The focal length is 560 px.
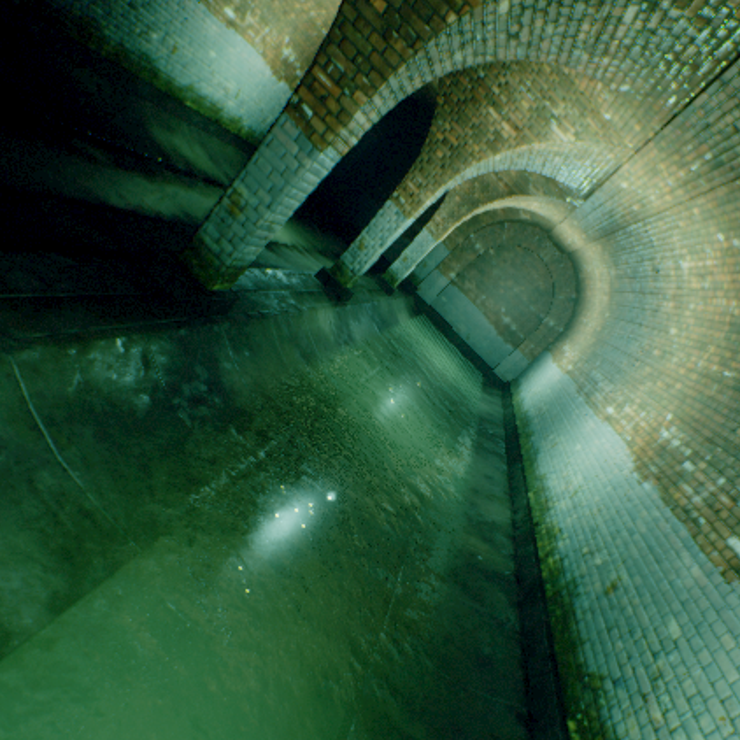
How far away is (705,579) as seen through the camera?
13.4 feet

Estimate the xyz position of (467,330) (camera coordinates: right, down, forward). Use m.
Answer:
(3.45, -1.27, 19.85)

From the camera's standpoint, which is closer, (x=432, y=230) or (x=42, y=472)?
(x=42, y=472)

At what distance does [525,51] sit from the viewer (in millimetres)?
5229

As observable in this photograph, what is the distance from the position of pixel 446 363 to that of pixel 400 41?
1295 centimetres

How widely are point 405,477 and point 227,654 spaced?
178 inches

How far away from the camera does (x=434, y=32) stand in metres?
4.46

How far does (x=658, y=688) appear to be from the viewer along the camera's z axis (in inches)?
141

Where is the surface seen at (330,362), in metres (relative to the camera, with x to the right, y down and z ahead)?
(-0.56, -0.07, 8.29)

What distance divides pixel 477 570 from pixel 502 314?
47.2 feet

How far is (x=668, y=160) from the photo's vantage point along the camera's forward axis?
628 centimetres

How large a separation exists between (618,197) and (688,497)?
533 cm

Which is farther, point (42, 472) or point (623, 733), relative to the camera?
point (623, 733)

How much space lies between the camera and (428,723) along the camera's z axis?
369 centimetres

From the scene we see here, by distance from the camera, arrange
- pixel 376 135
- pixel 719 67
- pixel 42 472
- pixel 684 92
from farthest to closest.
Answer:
pixel 376 135 > pixel 684 92 > pixel 719 67 > pixel 42 472

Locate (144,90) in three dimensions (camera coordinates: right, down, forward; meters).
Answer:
(-3.91, -4.79, 10.62)

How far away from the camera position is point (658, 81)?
17.4ft

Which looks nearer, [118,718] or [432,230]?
[118,718]

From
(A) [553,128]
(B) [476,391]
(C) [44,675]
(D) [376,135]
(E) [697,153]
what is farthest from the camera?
(D) [376,135]

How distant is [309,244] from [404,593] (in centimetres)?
1145

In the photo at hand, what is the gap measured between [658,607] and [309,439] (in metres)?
3.77

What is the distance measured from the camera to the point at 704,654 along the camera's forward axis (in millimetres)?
3507

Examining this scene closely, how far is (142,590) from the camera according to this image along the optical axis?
10.3ft
